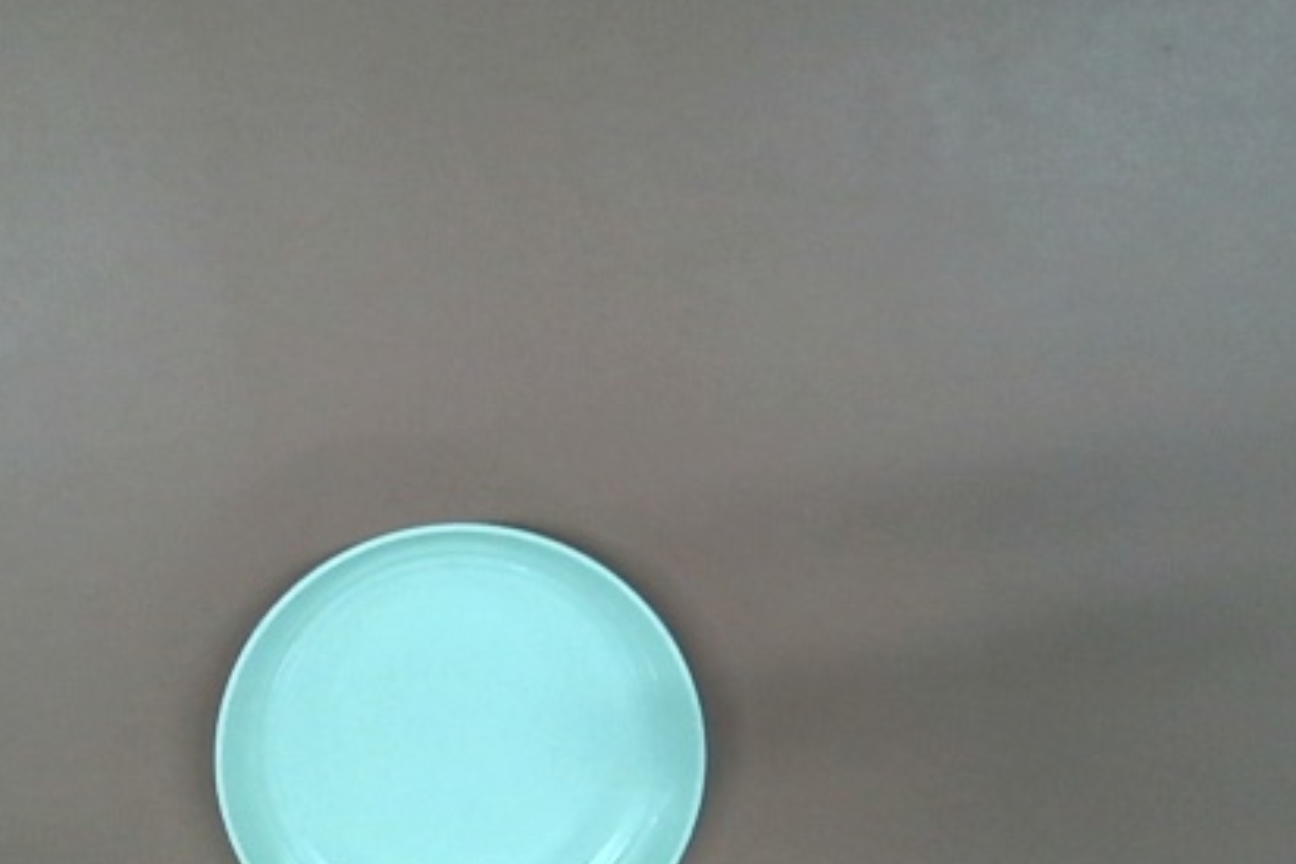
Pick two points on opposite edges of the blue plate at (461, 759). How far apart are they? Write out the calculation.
Actual size ≈ 19.8 cm
Edge pixels: (217, 757), (702, 757)
Apparent size = 702 − 217 = 485 px
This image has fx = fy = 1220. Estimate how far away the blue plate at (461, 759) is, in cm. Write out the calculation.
Distance from the camera = focal length × actual size / apparent size = 1220 × 19.8 / 485 = 49.8 cm
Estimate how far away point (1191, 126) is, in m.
0.471
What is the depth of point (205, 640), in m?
0.504
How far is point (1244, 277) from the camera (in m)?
0.482
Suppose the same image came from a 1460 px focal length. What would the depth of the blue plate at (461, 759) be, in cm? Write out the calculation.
Distance from the camera = focal length × actual size / apparent size = 1460 × 19.8 / 485 = 59.6 cm
